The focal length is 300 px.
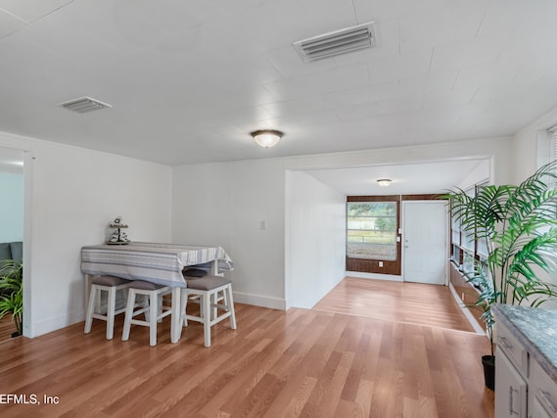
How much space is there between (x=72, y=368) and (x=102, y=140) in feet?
7.49

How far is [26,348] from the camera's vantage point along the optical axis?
2.86 metres

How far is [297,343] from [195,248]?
1.52m

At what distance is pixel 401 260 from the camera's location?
27.7 ft

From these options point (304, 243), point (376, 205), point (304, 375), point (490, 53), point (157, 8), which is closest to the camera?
point (157, 8)

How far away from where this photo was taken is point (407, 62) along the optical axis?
167cm

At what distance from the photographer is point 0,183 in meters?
5.40

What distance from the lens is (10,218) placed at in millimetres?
5509

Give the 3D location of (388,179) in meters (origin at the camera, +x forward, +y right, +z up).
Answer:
(5.83, 2.07, 0.56)

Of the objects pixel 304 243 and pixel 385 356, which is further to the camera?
pixel 304 243

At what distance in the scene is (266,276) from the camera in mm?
4356

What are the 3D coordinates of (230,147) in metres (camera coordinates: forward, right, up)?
(3.65, -0.59, 0.75)

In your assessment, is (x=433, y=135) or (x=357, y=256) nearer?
(x=433, y=135)

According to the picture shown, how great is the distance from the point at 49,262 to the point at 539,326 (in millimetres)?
4210

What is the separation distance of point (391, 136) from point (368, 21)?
2.02 m

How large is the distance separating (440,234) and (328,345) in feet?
20.6

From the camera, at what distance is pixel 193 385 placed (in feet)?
7.57

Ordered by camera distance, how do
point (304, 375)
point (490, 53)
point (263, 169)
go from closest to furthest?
point (490, 53) → point (304, 375) → point (263, 169)

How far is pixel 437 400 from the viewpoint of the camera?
7.17 ft

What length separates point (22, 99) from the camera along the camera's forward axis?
6.86 ft

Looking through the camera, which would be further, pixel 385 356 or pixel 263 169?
pixel 263 169

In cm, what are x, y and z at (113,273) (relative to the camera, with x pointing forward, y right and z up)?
(340, -191, -75)

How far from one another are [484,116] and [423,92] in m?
0.89
